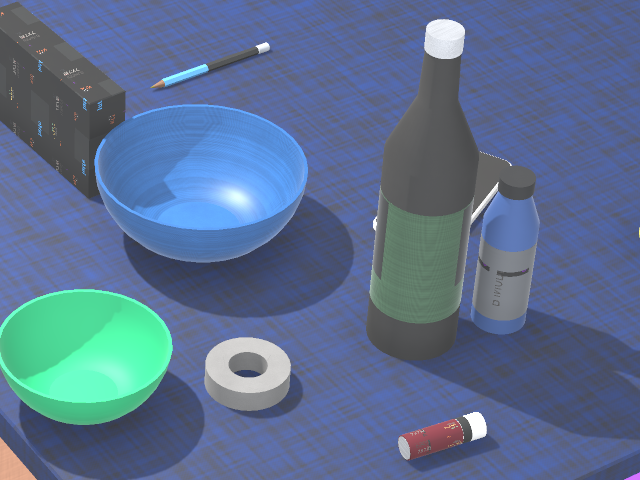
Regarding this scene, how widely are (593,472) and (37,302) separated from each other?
46.5cm

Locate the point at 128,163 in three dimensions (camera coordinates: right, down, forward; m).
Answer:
(-0.168, -0.067, 2.243)

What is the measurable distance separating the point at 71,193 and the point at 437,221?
39.5 cm

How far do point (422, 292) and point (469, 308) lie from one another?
0.114 meters

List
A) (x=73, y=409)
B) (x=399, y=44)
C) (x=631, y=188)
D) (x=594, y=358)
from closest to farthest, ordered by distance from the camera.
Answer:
(x=73, y=409)
(x=594, y=358)
(x=631, y=188)
(x=399, y=44)

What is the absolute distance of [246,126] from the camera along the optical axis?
226.0 centimetres

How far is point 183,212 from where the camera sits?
7.368 feet

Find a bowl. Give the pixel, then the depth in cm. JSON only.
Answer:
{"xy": [200, 180], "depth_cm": 227.1}

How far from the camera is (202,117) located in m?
2.265

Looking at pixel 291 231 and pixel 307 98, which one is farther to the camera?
pixel 307 98

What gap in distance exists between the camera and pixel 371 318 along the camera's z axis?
2116mm

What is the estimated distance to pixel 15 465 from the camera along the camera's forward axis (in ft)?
10.305

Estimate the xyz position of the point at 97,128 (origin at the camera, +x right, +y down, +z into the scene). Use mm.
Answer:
(-193, -97, 2218)

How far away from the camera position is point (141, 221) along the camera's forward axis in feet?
6.985

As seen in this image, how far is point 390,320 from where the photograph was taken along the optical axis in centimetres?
209.5

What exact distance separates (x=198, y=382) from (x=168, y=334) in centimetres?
6.0

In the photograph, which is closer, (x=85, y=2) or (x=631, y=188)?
(x=631, y=188)

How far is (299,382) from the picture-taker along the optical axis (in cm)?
208.1
